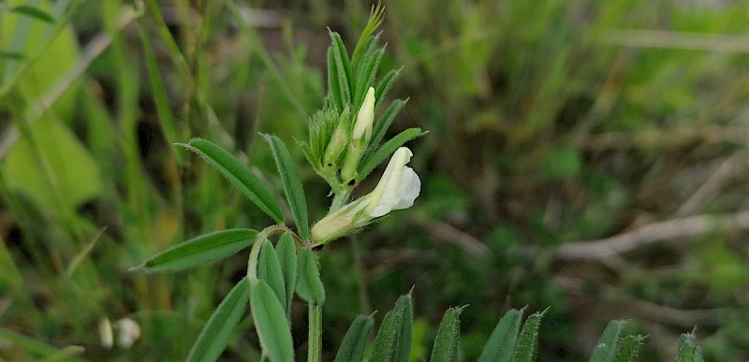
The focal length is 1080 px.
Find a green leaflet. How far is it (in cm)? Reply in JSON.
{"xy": [199, 251], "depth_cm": 20.2}
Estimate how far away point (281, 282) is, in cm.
19.7
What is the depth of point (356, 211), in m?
0.20
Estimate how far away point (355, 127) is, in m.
0.20
